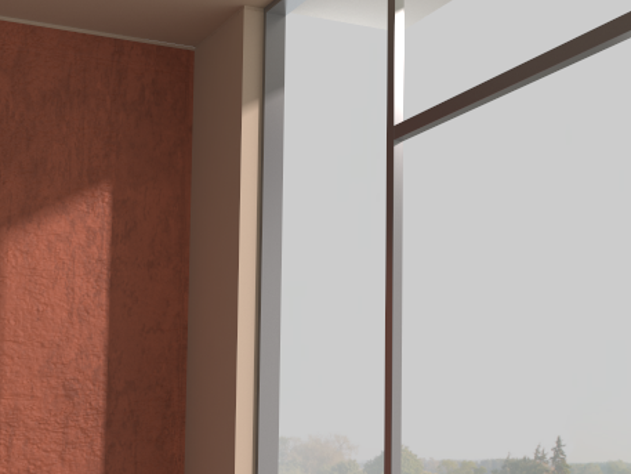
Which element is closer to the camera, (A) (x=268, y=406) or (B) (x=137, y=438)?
(A) (x=268, y=406)

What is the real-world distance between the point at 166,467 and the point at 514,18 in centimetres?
1836

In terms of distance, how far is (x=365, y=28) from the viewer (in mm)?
23073

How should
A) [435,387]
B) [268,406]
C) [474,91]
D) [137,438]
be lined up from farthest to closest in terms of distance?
[435,387], [137,438], [268,406], [474,91]

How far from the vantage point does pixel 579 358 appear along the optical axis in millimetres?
21078

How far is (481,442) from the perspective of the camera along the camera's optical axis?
21197 millimetres

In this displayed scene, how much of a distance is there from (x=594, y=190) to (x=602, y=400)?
363cm

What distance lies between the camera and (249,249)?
4.94 metres

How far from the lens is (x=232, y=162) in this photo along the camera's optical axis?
16.6 ft

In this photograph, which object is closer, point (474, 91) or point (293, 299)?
point (474, 91)

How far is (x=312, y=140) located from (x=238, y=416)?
18282mm

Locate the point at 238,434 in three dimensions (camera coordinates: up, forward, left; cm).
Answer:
(-78, 479, 31)

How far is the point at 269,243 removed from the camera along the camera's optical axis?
4957 mm

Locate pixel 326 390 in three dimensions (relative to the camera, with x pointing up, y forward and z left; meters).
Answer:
(-2.77, 22.00, -0.20)

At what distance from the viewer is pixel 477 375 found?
21.4 meters

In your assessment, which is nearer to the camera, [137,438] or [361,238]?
[137,438]

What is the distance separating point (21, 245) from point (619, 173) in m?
17.6

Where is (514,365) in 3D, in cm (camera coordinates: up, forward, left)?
(-223, 2131, -345)

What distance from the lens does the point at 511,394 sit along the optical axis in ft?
69.7

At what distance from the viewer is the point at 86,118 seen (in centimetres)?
534

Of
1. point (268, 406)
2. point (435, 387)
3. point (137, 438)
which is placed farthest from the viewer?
point (435, 387)

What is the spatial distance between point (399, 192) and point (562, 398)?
57.8 ft

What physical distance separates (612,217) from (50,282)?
57.1 feet
